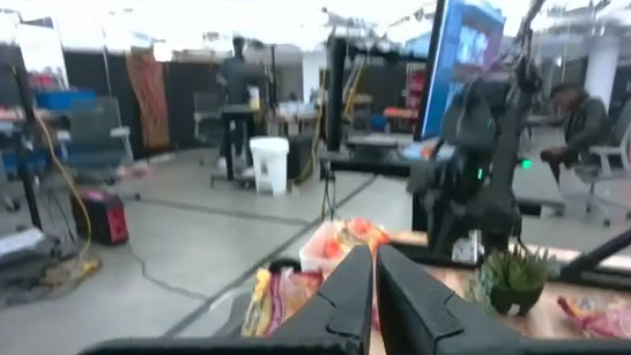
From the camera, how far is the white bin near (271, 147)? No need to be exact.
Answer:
About 4.1 m from the camera.
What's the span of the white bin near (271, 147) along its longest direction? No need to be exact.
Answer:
Roughly 0.6 m.
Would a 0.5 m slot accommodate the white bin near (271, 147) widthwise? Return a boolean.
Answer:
True
